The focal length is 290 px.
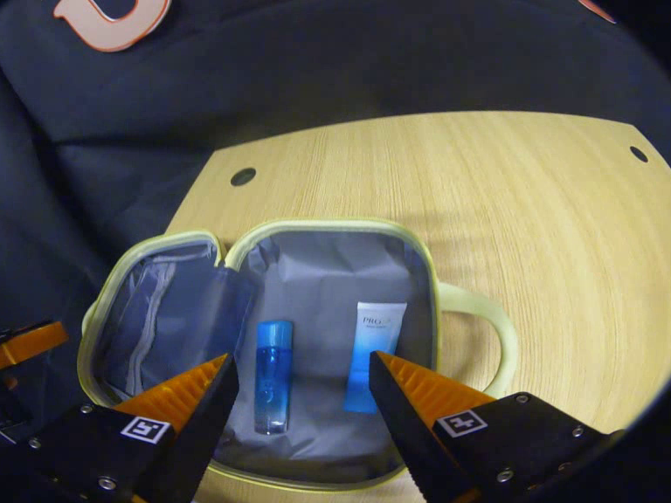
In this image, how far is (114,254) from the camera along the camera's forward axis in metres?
0.57

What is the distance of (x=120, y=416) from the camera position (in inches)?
2.34

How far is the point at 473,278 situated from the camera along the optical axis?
29.2 centimetres

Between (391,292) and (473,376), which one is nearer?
(473,376)

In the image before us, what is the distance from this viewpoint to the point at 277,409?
235 millimetres

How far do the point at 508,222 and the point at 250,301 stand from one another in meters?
0.34

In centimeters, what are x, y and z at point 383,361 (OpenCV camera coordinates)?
(2.7, 6.6, 13.8)

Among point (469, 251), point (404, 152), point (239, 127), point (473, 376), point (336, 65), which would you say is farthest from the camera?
point (239, 127)

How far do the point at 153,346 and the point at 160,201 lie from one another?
0.47 m

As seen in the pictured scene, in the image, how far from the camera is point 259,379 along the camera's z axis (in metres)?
0.26

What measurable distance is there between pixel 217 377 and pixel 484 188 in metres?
0.40

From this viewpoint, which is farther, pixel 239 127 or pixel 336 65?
pixel 239 127

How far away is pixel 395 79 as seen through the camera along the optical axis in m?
0.38

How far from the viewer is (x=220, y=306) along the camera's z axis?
0.891 ft

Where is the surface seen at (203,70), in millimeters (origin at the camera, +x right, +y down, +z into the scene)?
(-207, -342, 335)

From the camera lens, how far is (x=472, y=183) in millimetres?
361

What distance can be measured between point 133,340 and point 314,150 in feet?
1.55

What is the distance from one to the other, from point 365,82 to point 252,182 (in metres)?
0.29

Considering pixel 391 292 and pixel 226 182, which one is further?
pixel 226 182

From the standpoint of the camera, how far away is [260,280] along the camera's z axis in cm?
33.8

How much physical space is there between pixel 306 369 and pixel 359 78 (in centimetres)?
47.9

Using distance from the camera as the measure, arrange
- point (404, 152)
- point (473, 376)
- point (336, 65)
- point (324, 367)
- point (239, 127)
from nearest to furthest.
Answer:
point (473, 376), point (324, 367), point (336, 65), point (404, 152), point (239, 127)

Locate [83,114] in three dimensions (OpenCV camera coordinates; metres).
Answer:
(-0.532, -0.336, 0.347)
